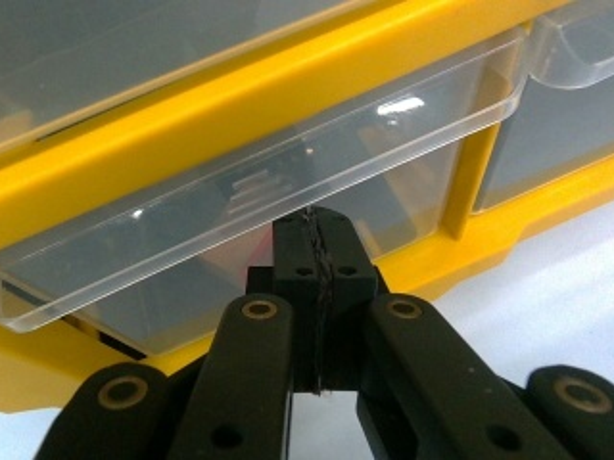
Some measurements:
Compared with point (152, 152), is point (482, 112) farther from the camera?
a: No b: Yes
b: Yes
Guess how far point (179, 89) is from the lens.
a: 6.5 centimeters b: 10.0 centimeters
a: 6.5 centimeters
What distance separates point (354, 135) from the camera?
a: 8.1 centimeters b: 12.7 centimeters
a: 8.1 centimeters
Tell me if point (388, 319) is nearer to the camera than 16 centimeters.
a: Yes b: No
a: Yes
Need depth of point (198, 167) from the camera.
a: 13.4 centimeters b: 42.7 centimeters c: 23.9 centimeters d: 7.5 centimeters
d: 7.5 centimeters
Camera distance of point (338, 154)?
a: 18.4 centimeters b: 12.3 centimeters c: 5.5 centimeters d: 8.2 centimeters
d: 8.2 centimeters
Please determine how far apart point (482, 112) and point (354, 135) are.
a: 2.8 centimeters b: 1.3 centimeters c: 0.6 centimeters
a: 2.8 centimeters
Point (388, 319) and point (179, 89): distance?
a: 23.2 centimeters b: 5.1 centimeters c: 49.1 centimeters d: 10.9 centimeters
b: 5.1 centimeters
